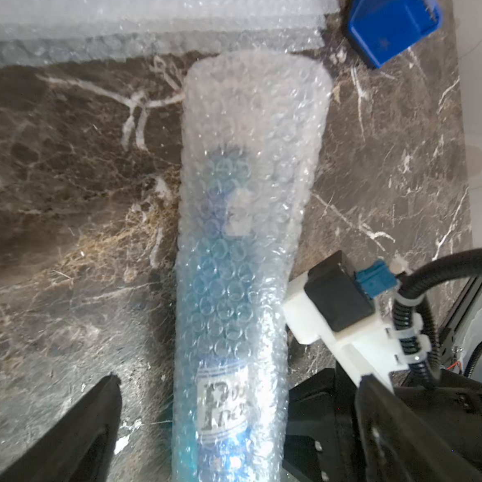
Up or down from the gripper's aim in the wrist cam: how far to the bubble wrap at [256, 96] in mm?
Up: 83 millimetres.
Question for the scene: gripper goes 200 millimetres ahead in its facing direction — is the bubble wrap at [256, 96] still beyond it?
No.
How much do the fingers need to go left or right to get in line with the bubble wrap at [256, 96] in mm?
Right: 9 millimetres.
